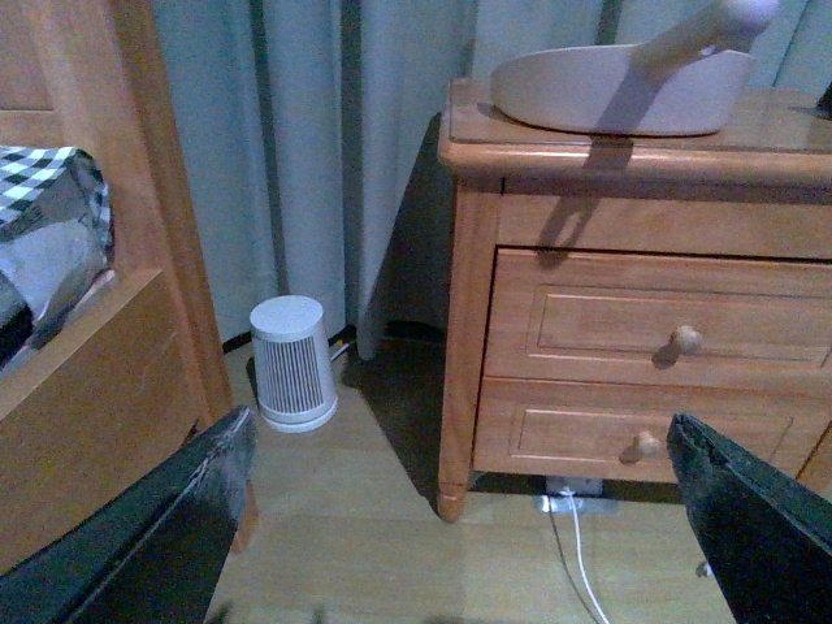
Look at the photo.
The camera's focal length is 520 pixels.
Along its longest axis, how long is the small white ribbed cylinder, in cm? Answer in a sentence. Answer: I'd guess 22.0cm.
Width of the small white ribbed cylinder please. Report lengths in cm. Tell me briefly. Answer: Close to 11.9cm.
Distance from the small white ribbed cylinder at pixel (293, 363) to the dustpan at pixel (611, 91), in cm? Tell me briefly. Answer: Close to 56.2cm.
